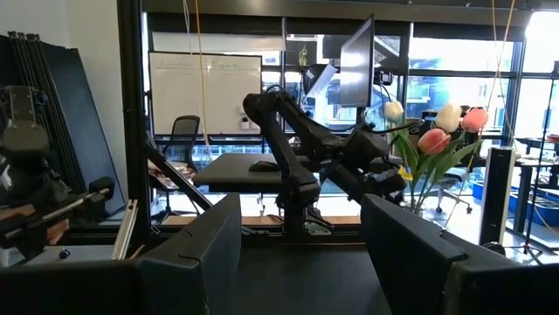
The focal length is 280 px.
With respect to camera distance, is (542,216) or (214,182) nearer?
(214,182)

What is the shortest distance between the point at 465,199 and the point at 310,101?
219.4 cm

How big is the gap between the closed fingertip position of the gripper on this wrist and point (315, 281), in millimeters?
462

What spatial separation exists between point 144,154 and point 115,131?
2854 millimetres

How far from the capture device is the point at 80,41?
9.505ft

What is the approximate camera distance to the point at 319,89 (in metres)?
3.258

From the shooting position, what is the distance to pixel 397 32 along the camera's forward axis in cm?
346.5

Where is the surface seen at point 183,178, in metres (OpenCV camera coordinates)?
(-0.234, 0.050, 0.656)

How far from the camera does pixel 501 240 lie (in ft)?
7.082

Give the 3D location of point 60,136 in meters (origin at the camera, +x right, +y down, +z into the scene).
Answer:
(-2.031, -0.192, 2.549)

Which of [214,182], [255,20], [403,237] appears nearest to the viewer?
[403,237]

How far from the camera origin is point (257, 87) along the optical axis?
129.78 inches

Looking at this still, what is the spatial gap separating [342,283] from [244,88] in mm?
3008

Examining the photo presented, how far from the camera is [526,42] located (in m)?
3.481

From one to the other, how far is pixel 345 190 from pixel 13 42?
3.123 metres

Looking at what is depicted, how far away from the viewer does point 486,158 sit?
6.946ft

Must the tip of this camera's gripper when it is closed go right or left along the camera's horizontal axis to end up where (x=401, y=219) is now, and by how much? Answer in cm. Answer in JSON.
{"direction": "right", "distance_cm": 2.4}

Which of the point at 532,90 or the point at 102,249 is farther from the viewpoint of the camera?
the point at 532,90

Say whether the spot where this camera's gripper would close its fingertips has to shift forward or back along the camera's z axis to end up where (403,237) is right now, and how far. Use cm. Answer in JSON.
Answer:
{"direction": "back", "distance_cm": 3.1}

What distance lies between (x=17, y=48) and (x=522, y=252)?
4.562 metres

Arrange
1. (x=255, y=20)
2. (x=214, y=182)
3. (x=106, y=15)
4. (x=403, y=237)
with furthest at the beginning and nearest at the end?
(x=255, y=20) > (x=106, y=15) > (x=214, y=182) > (x=403, y=237)

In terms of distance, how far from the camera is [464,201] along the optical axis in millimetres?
3184

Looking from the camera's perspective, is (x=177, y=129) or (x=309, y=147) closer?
(x=309, y=147)

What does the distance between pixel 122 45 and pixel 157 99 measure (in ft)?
9.475

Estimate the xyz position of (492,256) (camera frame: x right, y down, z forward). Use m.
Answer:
(0.047, 0.023, 0.064)

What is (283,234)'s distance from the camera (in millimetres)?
673

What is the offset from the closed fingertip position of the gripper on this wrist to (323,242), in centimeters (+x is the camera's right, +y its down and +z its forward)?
(8.1, 18.3, 56.2)
